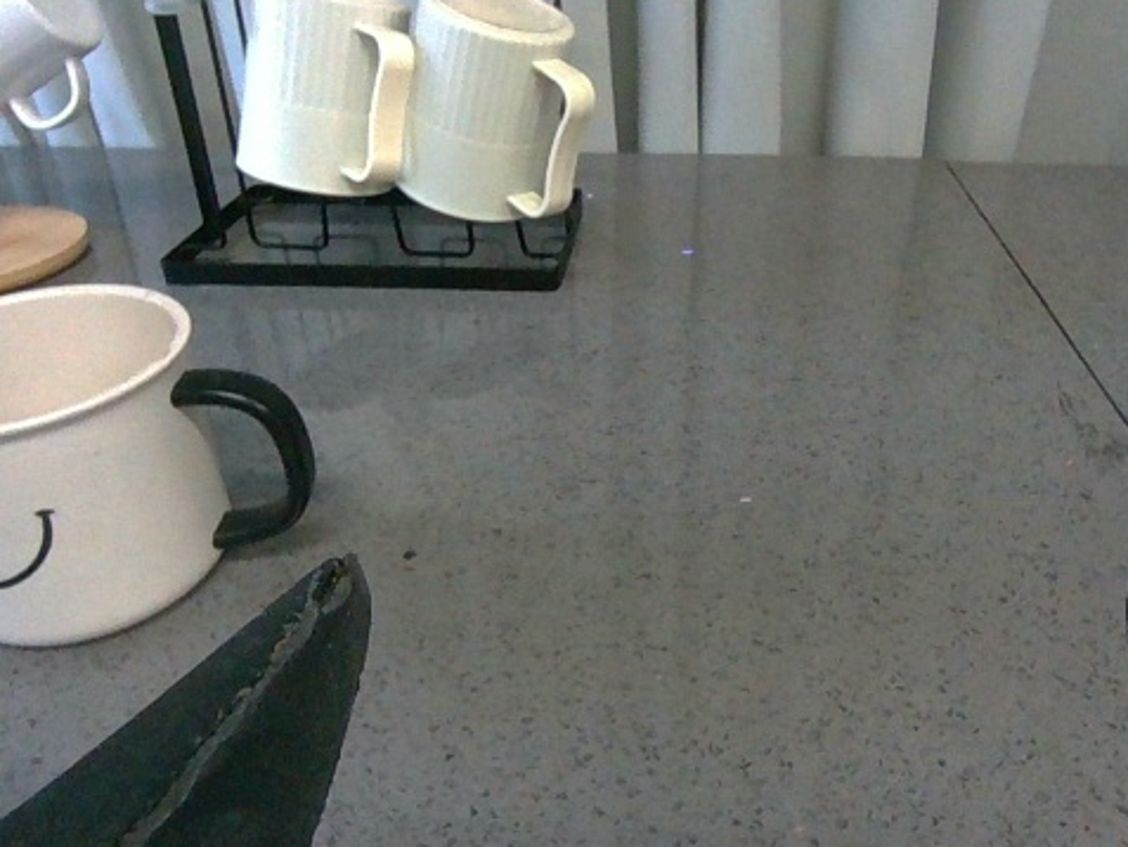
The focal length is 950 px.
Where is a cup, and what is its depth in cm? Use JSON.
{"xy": [43, 457], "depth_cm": 26.2}
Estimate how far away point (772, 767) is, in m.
0.262
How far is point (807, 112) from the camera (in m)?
0.754
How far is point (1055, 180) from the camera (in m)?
0.702
